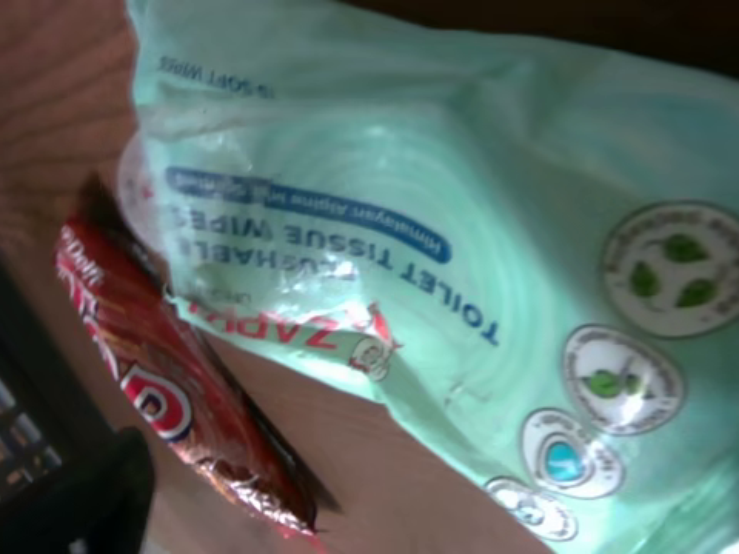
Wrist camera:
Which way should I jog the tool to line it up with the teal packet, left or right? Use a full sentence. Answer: Aligning the TCP with the teal packet requires a shift to the right.
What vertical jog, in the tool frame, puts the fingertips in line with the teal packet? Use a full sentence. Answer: In the tool frame, the up-or-down offset from the tool line to the teal packet is 5.0 cm up.
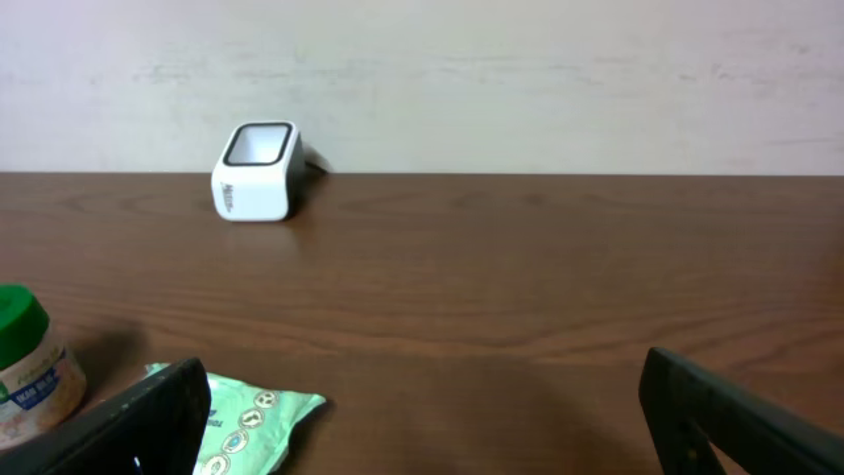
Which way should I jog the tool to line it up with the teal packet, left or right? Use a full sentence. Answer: Aligning the TCP with the teal packet requires a shift to the left.
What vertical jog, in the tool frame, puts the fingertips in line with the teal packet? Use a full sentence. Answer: In the tool frame, the up-or-down offset from the tool line to the teal packet is 13.0 cm down.
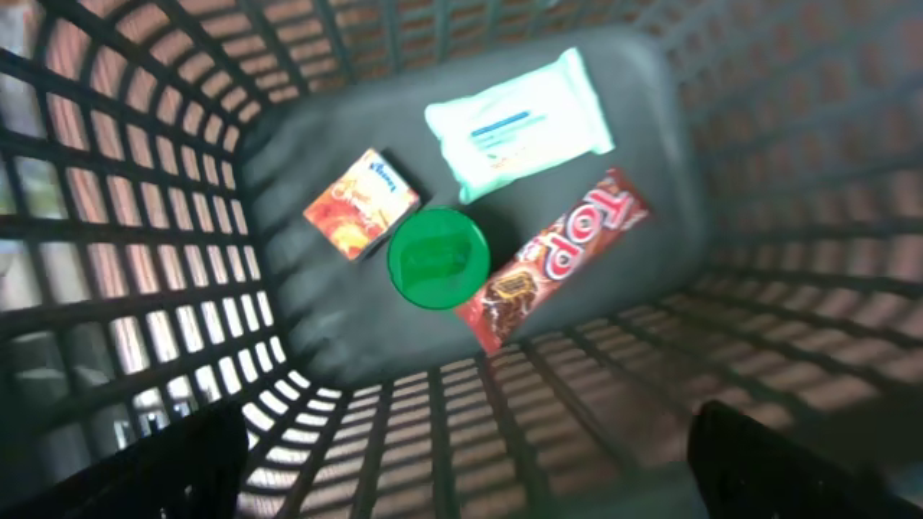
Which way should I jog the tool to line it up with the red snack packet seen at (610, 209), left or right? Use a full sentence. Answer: Aligning the TCP with the red snack packet requires a shift to the right.
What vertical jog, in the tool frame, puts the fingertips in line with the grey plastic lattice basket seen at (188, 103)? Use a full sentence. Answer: In the tool frame, the up-or-down offset from the tool line to the grey plastic lattice basket is 3.3 cm up.
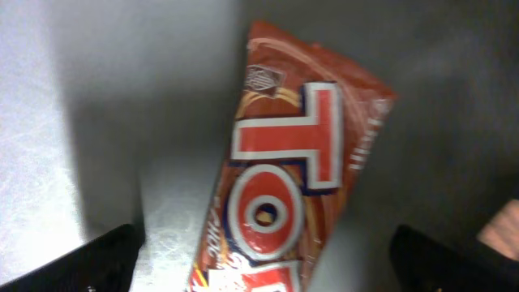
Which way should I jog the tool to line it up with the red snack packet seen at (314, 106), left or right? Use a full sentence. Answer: Aligning the TCP with the red snack packet seen at (314, 106) requires a shift to the right.
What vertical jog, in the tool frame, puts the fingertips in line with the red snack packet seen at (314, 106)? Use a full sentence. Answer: In the tool frame, the up-or-down offset from the tool line to the red snack packet seen at (314, 106) is 4.8 cm up.
